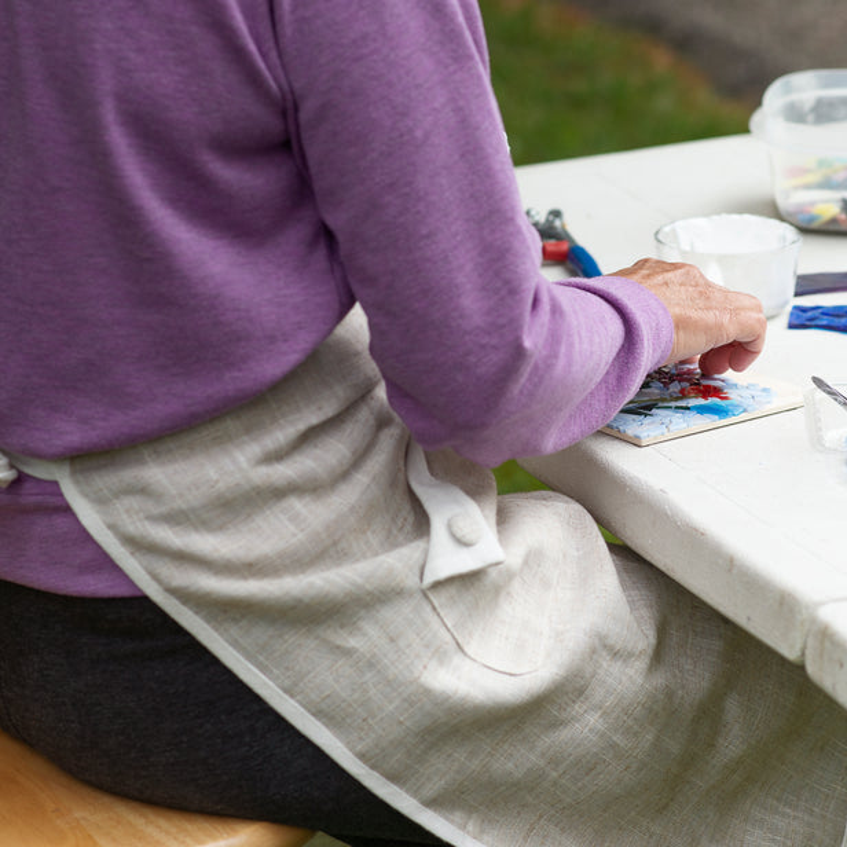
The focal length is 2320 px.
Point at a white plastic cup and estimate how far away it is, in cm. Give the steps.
Location: (739, 253)
Edges: (659, 228), (796, 272)
Size in the image = sqrt((796 - 659)^2 + (272 - 228)^2) = 144 px
True size ≈ 10.1 cm
Depth = focal length * true size / size in the image = 2320 * 10.1 / 144 = 162.7 cm
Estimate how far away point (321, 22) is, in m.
1.22
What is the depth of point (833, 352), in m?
1.56
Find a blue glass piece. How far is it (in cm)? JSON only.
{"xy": [836, 319], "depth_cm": 160.7}
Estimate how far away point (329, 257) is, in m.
1.30
